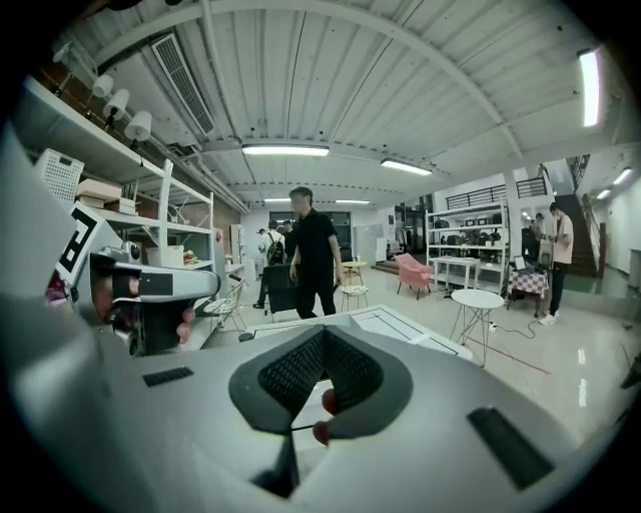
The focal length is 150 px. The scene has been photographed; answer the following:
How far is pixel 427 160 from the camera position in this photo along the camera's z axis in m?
2.532

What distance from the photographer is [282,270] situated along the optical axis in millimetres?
1684

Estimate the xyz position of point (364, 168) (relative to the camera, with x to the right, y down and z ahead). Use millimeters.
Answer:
(931, -1951, 3198)

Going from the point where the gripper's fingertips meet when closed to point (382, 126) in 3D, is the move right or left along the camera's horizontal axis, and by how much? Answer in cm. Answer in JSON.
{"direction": "right", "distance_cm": 86.6}

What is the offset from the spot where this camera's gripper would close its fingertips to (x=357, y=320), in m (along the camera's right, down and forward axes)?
(0.181, 0.300, 0.643)

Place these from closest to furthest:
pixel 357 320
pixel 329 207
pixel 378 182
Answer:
1. pixel 357 320
2. pixel 378 182
3. pixel 329 207

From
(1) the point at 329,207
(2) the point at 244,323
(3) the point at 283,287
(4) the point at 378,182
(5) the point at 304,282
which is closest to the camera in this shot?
(5) the point at 304,282

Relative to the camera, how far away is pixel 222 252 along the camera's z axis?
8.088 ft

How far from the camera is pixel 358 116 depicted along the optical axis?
1.625 m

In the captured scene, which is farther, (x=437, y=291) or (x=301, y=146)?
(x=437, y=291)

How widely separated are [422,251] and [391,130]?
4911 mm

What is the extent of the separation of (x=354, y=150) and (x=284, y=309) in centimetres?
274.0

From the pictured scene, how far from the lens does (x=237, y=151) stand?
6.384 ft

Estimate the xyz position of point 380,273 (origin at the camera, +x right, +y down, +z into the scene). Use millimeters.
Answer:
(1996, 713, 5183)

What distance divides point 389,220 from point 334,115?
4529mm

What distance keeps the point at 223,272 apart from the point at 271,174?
98.08 inches

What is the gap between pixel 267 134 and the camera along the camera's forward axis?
1.926 m

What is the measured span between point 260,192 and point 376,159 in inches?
134.88

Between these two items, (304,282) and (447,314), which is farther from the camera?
(447,314)

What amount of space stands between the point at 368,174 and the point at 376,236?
2.714m

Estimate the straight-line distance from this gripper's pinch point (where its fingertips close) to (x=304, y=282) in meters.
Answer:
1.419

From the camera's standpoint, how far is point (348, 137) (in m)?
2.112

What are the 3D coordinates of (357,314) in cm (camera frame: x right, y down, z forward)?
(18.9, 34.9, 82.2)

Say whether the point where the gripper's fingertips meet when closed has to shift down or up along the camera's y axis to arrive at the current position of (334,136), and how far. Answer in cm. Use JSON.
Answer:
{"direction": "up", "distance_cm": 192.1}

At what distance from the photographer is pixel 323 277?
1395 millimetres

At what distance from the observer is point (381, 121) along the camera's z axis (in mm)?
1679

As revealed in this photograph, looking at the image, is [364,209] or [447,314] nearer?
[447,314]
